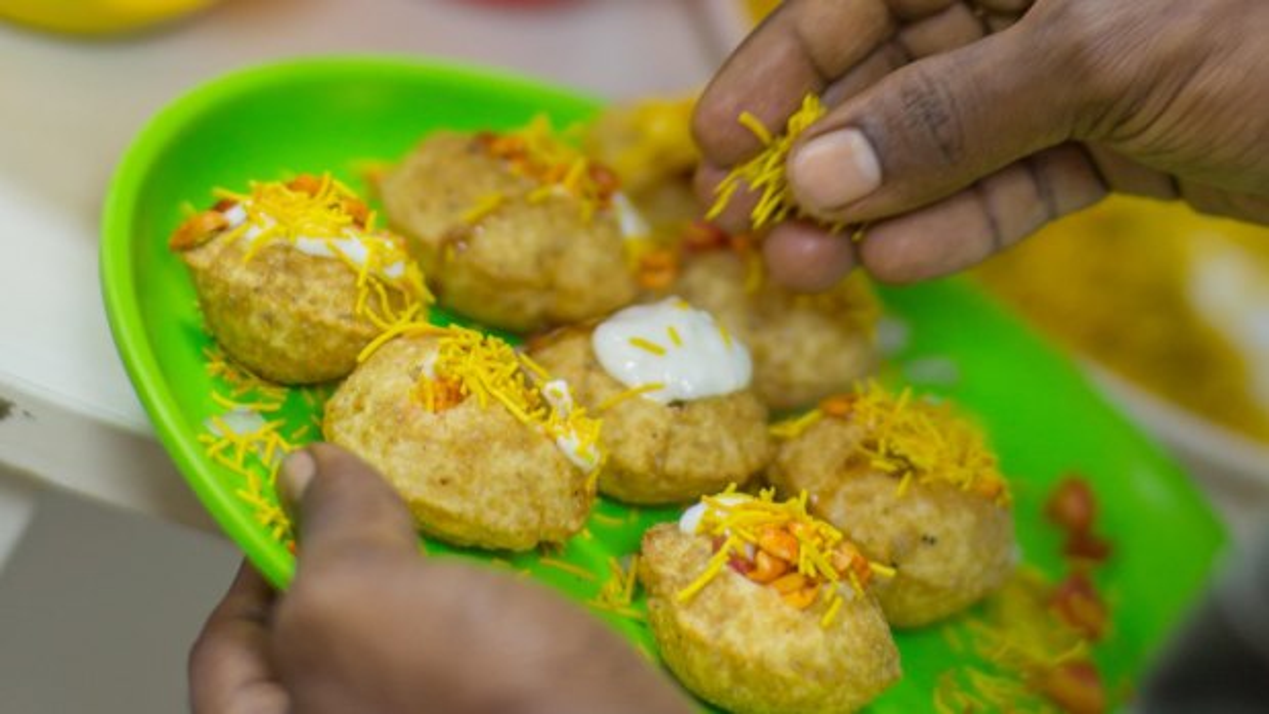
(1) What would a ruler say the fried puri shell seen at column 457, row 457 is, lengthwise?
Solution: about 5.0 centimeters
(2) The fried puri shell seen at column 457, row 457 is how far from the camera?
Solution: about 37.9 centimeters
